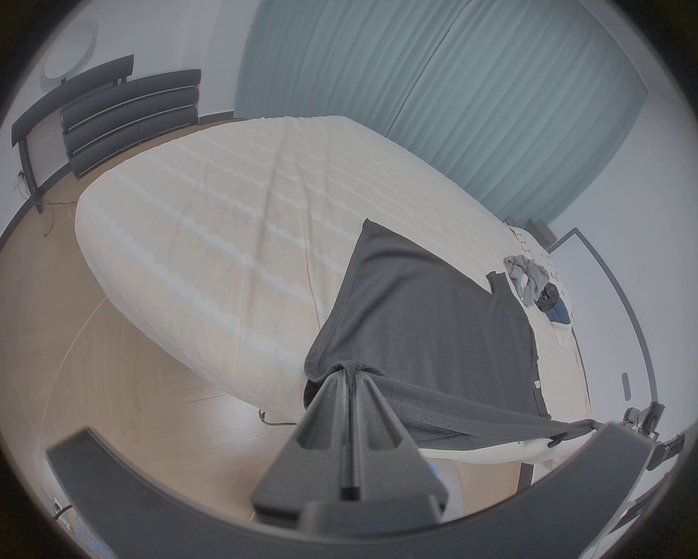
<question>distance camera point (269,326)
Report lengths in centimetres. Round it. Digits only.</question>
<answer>19</answer>
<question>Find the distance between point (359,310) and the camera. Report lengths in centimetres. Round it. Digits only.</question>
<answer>24</answer>
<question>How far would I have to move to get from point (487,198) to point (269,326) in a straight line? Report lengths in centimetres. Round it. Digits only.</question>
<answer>193</answer>
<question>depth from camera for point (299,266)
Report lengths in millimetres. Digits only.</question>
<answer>251</answer>
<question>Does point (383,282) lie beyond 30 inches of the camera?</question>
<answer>No.</answer>
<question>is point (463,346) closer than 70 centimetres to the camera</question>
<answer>Yes.</answer>
